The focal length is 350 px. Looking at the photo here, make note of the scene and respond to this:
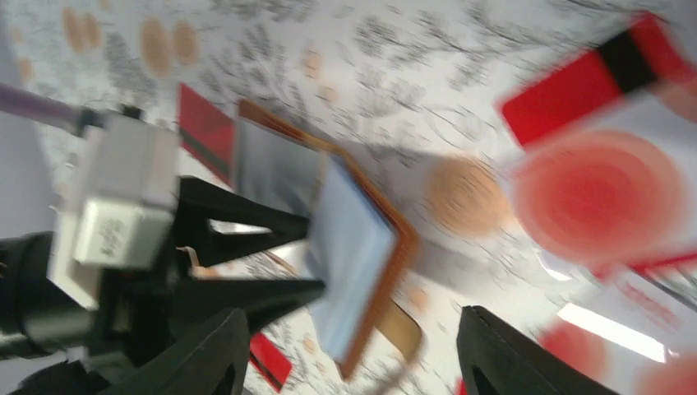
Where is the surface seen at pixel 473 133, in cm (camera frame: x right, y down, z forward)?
(5.4, -2.9, 15.2)

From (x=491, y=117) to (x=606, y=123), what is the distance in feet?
0.129

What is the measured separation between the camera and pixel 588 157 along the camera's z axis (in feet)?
0.426

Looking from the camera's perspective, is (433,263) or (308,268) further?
(308,268)

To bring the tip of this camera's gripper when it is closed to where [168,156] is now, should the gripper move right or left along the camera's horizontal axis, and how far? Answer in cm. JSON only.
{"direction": "left", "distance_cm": 6.7}

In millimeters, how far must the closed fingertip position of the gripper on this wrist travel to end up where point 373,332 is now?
82

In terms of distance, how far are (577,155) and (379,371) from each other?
179mm

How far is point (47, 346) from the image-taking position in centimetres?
15.6

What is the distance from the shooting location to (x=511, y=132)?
14.3cm

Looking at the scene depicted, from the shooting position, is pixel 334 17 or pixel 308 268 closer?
pixel 334 17

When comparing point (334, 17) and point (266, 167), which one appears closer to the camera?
point (334, 17)

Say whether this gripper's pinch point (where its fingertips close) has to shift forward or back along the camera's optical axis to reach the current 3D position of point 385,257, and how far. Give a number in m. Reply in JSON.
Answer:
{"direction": "forward", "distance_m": 0.056}

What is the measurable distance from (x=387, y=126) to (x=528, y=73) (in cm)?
6.6

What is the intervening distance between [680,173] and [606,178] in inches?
0.77

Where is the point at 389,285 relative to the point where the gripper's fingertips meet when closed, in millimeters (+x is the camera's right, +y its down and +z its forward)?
(15, 4, 60)

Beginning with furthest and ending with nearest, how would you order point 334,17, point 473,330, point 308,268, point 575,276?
1. point 308,268
2. point 334,17
3. point 575,276
4. point 473,330

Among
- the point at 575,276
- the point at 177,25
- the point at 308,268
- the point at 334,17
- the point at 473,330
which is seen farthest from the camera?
the point at 177,25

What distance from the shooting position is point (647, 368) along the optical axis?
13.9cm

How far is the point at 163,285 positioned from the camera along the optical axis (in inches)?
5.96

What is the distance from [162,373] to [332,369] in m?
0.227

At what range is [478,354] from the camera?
8.6 centimetres

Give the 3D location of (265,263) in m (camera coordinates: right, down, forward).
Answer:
(-0.065, 0.048, 0.271)

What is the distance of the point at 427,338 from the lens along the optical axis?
0.663ft

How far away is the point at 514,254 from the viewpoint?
158 millimetres

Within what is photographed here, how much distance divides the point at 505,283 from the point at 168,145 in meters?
0.156

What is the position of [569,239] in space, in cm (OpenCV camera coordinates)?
(8.9, 1.6, 14.2)

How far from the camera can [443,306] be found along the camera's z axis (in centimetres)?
18.9
